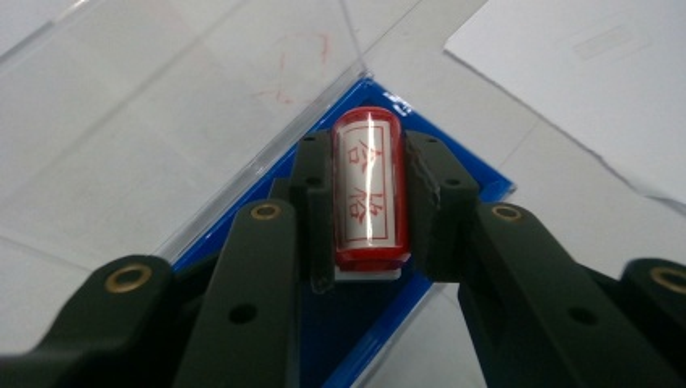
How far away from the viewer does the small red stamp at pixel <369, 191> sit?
10.3 centimetres.
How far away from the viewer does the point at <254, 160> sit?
17.1 centimetres.
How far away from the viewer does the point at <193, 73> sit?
18.7 centimetres.
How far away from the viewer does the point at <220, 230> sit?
14.5 centimetres.
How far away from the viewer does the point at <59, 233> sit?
16.3 centimetres.
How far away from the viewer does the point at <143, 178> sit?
17.0 centimetres.
